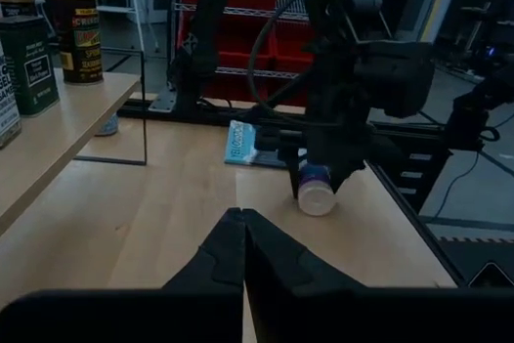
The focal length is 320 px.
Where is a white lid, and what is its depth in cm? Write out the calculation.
Position in the image: (316, 195)
Edge pixels: (298, 198), (335, 198)
Size in pixels = 335 − 298 = 37 px
True size ≈ 4.9 cm
Distance from the camera = focal length × true size / size in pixels = 320 × 4.9 / 37 = 42.4 cm
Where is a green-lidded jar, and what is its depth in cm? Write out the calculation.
Position in the image: (22, 31)
Edge pixels: (15, 16), (45, 108)
Size in pixels = √((45 − 15)² + (108 − 16)²) = 97 px
True size ≈ 8.3 cm
Distance from the camera = focal length × true size / size in pixels = 320 × 8.3 / 97 = 27.4 cm
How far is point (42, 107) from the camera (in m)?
0.309
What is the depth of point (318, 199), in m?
0.427
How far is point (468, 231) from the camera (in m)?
1.796
